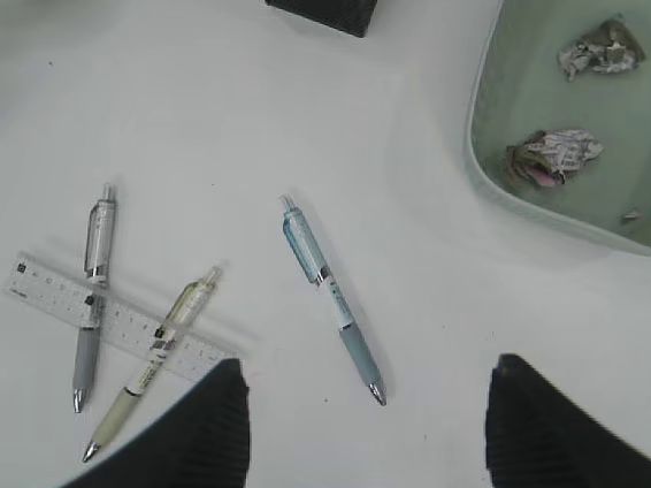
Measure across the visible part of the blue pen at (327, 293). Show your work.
Physical size ≈ 15.2 cm
Edge pixels: (280, 198), (384, 406)
Size in pixels = √((384 - 280)² + (406 - 198)²) = 233 px
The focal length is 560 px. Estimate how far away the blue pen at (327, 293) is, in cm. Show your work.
Depth = focal length · physical size / size in pixels = 560 · 15.2 / 233 = 36.5 cm
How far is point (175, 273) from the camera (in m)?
0.376
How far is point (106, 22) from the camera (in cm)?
38.7
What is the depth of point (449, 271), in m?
0.369
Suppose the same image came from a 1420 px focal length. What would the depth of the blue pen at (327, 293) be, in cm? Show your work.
Depth = focal length · physical size / size in pixels = 1420 · 15.2 / 233 = 92.6 cm
